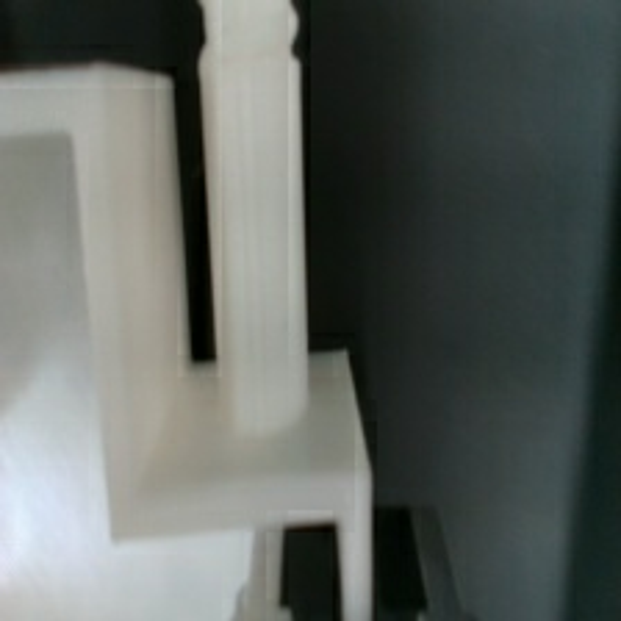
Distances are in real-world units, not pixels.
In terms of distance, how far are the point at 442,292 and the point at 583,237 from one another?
0.099ft

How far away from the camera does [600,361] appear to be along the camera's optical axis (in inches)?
3.79

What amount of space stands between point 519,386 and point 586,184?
27mm

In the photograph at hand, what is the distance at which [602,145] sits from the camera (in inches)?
3.51

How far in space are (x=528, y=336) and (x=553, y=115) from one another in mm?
26

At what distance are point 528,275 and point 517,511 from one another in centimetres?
3.1

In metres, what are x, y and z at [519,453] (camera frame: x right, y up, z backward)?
(0.046, -0.019, -0.098)

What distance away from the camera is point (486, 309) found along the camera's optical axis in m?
0.093

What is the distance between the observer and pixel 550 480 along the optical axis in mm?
100

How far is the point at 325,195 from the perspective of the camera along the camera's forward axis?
8.8 cm

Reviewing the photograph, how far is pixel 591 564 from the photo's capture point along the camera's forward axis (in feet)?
0.340

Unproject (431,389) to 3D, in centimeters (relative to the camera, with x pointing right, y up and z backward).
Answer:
(2.5, -1.0, -9.5)

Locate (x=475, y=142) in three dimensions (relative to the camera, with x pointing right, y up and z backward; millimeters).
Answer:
(32, 18, -88)

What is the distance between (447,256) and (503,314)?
1.4 centimetres

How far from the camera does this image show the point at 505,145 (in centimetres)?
8.8

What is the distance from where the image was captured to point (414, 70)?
8.5 centimetres

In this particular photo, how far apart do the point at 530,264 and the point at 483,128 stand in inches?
0.77

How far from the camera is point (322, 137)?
8.6cm
